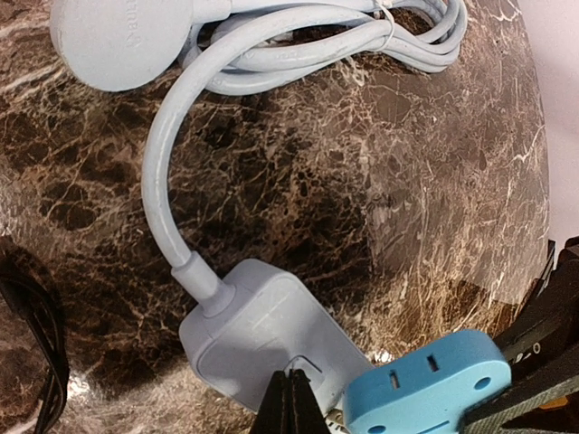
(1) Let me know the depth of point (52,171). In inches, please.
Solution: Roughly 3.0 inches.
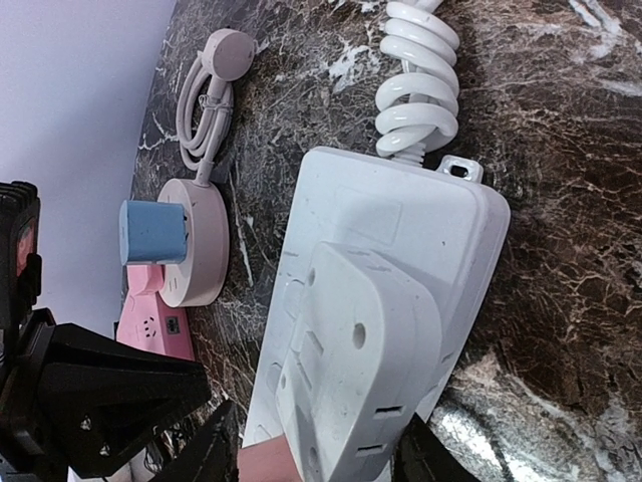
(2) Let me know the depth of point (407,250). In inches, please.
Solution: Roughly 3.9 inches.
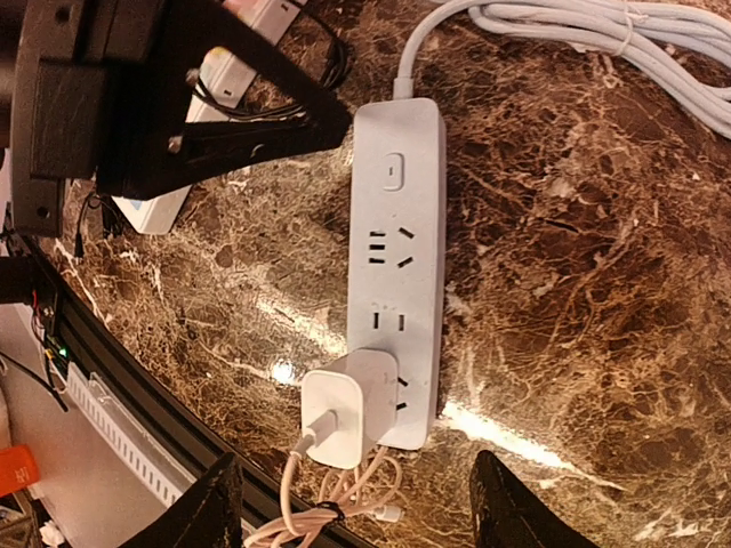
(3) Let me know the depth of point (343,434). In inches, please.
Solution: Roughly 5.8 inches.
